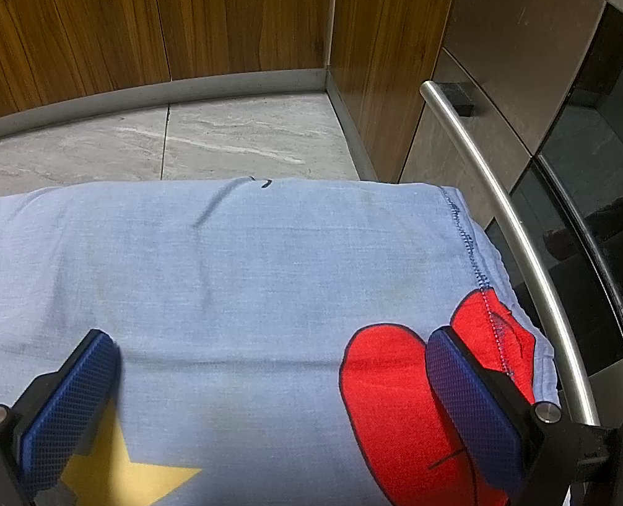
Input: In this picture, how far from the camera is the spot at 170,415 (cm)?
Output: The spot at 170,415 sits about 9.6cm away.
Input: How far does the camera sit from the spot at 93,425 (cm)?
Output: That's 9.1cm.
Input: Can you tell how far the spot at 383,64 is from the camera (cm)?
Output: The camera is 58.3cm from the spot at 383,64.
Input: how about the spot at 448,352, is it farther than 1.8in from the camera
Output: yes
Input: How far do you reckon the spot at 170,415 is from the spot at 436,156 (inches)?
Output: I'd say 18.1in.
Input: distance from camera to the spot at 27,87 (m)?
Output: Maybe 0.728m.
